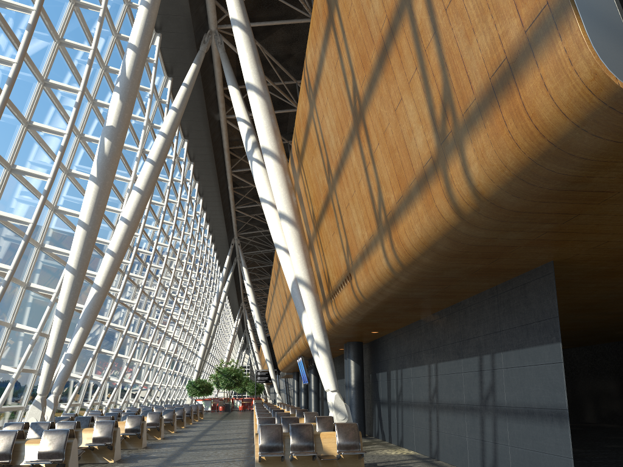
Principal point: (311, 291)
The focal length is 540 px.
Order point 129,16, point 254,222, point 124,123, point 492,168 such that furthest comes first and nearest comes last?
point 254,222 → point 129,16 → point 124,123 → point 492,168

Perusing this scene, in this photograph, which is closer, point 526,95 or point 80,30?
point 526,95

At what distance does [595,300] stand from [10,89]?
37.2 feet

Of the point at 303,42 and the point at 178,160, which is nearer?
the point at 303,42

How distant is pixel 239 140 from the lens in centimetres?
3307

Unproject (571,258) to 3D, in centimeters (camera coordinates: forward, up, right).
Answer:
(681, 42, 330)

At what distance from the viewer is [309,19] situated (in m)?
20.3

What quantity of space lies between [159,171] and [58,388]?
7339mm

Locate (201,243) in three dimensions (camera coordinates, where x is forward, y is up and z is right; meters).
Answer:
(40.37, 3.63, -8.31)

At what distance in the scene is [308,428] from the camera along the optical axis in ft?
31.1

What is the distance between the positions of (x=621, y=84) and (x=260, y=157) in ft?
49.8

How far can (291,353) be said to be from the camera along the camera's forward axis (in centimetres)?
2812

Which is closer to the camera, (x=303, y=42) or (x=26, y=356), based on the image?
(x=26, y=356)

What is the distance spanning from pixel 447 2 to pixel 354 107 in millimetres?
3270

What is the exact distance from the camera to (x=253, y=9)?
22.0m

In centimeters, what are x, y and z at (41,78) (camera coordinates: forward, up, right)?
(1235, 492, -623)

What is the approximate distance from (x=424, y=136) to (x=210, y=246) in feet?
124

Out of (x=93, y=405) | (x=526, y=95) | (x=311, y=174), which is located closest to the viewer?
(x=526, y=95)

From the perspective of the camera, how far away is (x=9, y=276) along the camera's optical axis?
38.0 feet

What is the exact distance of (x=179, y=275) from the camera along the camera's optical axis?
3512 cm

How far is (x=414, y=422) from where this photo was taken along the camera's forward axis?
12726 mm

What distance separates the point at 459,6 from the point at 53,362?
40.5ft

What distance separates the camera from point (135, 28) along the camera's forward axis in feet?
43.2
